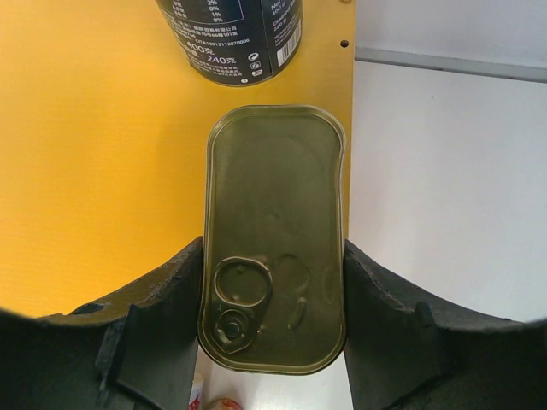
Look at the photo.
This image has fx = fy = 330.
**Question:** From where this photo was taken, how far away is the flat gold-lidded tin at (273, 213)?
1. 5 inches
2. 18 inches
3. 3 inches
4. 10 inches
**Answer:** 1

**Question:** quick check: the point at (294, 330) or the point at (494, 157) closer to cam?
1. the point at (494, 157)
2. the point at (294, 330)
**Answer:** 2

**Question:** Between the point at (178, 30) and the point at (445, 260), what's closest to the camera?
1. the point at (445, 260)
2. the point at (178, 30)
**Answer:** 2

**Question:** Taking depth into account, what's the distance between the point at (454, 243) and the flat gold-lidded tin at (273, 213)?
1. 30 inches
2. 77 inches
3. 19 inches
4. 48 inches
**Answer:** 3

**Question:** Can you see whether the point at (454, 243) or the point at (154, 395) is farther from the camera?
1. the point at (154, 395)
2. the point at (454, 243)
**Answer:** 2

